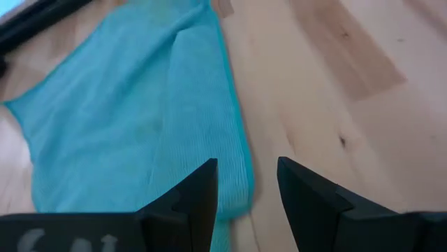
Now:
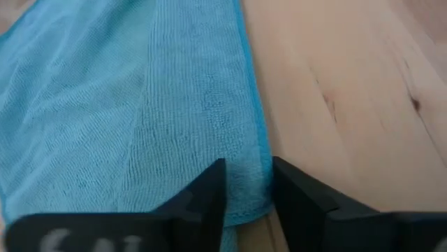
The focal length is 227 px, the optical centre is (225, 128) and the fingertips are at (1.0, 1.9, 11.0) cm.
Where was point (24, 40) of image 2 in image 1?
[58, 89]
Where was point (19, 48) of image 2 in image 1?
[55, 96]
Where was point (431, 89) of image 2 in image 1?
[350, 131]
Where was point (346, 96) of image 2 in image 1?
[301, 135]
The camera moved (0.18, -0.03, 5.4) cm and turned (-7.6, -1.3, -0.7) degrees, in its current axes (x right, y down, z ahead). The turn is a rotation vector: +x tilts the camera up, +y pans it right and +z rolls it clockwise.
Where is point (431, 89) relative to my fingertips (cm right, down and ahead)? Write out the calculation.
In image 1: (350, 131)
Lens distortion: small
Without the rotation = (350, 131) rotated by (7.6, 1.3, 0.7) degrees = (358, 102)
Shift in x = 358 − 431 = -73 px
Pixels from centre = 358 − 225 = 133 px
Depth = (focal length × move right − pixels from centre × move ahead) ÷ shift = (227 × 0.18 − 133 × 5.4) ÷ (-73) = (40.86 − 718.2) ÷ (-73) = -677.34 ÷ (-73) = 9.3 cm
Right of the camera = (x − centre x) × depth ÷ focal length = (431 − 225) × 9.3 ÷ 227 = 8.4 cm
Down from the camera = (y − centre y) × depth ÷ focal length = (89 − 128) × 9.3 ÷ 227 = -1.6 cm
From the fingertips = (right, down, depth) − fingertips = (8.4, -1.6, 9.3) − (1.0, 1.9, 11.0) = (7.4, -3.5, -1.7) cm
Is that point where the fingertips would close? no
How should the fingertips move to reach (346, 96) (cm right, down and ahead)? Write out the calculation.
In image 1: (301, 135)
Lens distortion: small
Without the rotation = (301, 135) rotated by (7.6, 1.3, 0.7) degrees = (307, 106)
Shift in x = 307 − 346 = -39 px
Pixels from centre = 307 − 225 = 82 px
Depth = (focal length × move right − pixels from centre × move ahead) ÷ shift = (227 × 0.18 − 82 × 5.4) ÷ (-39) = (40.86 − 442.8) ÷ (-39) = -401.94 ÷ (-39) = 10.3 cm
Right of the camera = (x − centre x) × depth ÷ focal length = (346 − 225) × 10.3 ÷ 227 = 5.5 cm
Down from the camera = (y − centre y) × depth ÷ focal length = (96 − 128) × 10.3 ÷ 227 = -1.5 cm
From the fingertips = (right, down, depth) − fingertips = (5.5, -1.5, 10.3) − (1.0, 1.9, 11.0) = (4.5, -3.4, -0.7) cm
Is that point where the fingertips would close? no
